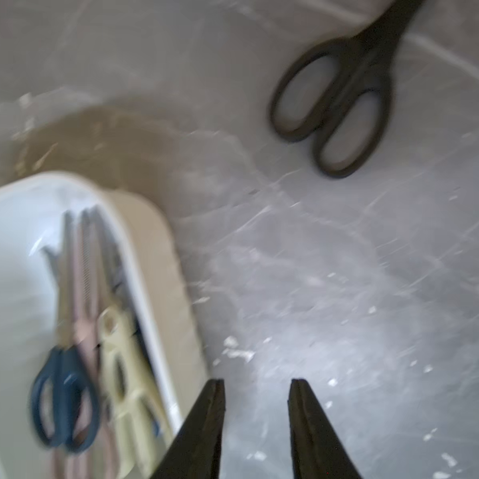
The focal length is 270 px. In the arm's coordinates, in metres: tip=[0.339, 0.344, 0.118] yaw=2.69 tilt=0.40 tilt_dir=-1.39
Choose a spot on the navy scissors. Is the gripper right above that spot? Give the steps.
Navy scissors: pixel (63, 371)
Where the gripper would land: (286, 291)
Offset right in the picture ~ -0.158 m
Offset up in the picture ~ -0.055 m
Picture right, in the arm's axes = (cos(yaw), sin(yaw)) = (cos(2.69), sin(2.69)) = (-0.900, 0.436)
Picture up, in the arm's axes = (-sin(yaw), cos(yaw)) = (-0.436, -0.900)
Move = offset right * picture right + offset up * picture up = -0.158 * (-0.900, 0.436) + (-0.055) * (-0.436, -0.900) = (0.166, -0.019) m
New position = tip + move = (0.339, 0.344) + (0.166, -0.019) = (0.505, 0.325) m
Distance to move = sqrt(0.166**2 + (-0.019)**2) = 0.167 m
Lined up (within 0.02 m)? 0.167 >= 0.02, so no
